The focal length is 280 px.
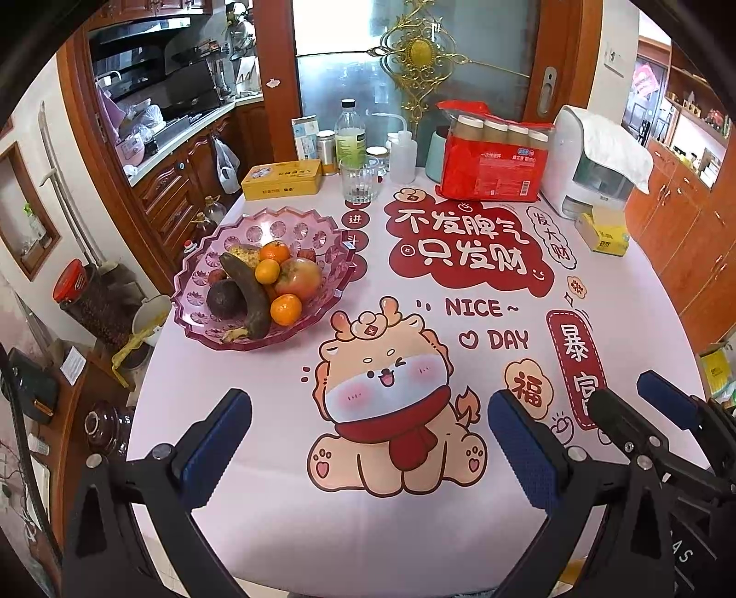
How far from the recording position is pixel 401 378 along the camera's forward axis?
34.7 centimetres

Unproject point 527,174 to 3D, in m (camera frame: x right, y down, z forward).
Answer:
(0.385, -0.329, 0.536)

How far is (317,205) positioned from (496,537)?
652 mm

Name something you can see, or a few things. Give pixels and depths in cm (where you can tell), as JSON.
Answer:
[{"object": "dark overripe banana", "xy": [246, 290], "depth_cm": 34.9}, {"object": "glass", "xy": [360, 182]}, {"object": "avocado", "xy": [223, 298], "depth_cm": 34.0}, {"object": "yellow tin", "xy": [282, 180], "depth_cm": 56.9}, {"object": "red-yellow apple", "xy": [299, 277], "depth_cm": 36.1}, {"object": "pink plastic fruit bowl", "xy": [295, 226], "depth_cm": 45.3}]

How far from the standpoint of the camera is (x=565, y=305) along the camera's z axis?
41.6 centimetres

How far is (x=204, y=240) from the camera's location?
40.6 cm

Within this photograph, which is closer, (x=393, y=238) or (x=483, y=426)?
(x=483, y=426)

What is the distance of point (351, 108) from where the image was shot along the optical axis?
516mm

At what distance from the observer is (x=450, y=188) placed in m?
0.567

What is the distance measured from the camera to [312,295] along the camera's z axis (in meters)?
0.379

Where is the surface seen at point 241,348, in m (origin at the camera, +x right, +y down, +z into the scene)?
(-0.139, 0.041, 0.294)

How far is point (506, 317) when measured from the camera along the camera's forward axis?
0.402 meters

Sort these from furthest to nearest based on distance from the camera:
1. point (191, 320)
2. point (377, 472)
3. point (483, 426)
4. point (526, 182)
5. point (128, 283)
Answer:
point (128, 283)
point (526, 182)
point (191, 320)
point (483, 426)
point (377, 472)

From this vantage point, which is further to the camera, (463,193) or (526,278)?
(463,193)

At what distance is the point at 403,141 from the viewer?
1.821 feet

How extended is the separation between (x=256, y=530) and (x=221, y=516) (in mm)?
47

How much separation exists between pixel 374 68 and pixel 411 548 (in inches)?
35.78

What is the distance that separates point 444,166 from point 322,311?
44.6 centimetres
